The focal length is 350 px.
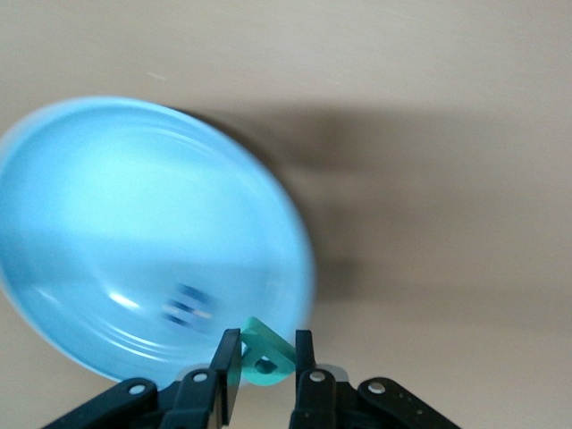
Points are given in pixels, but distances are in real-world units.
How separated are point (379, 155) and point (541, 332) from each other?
161 millimetres

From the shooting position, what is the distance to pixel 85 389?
288 mm

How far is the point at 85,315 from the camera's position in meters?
0.242

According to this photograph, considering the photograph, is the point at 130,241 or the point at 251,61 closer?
the point at 251,61

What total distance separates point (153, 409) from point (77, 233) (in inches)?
6.20

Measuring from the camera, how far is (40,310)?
231 mm

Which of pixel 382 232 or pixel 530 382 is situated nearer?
pixel 382 232

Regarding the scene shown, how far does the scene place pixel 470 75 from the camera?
0.172 m

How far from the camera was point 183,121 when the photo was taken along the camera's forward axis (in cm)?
17.1

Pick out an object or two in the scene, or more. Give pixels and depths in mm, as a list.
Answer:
- blue plate (135, 223): 217 mm

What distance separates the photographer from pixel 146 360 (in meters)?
0.247

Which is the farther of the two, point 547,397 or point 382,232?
point 547,397

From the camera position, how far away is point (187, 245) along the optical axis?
0.719ft

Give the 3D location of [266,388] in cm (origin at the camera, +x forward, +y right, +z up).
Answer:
(26.5, -1.7, -13.1)

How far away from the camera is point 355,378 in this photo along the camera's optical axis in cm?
25.3

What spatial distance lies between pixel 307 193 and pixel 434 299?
0.354ft

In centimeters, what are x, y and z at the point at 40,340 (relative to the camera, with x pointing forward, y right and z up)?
(27.1, -19.6, -9.6)

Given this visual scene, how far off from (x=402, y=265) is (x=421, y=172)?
5.9 cm
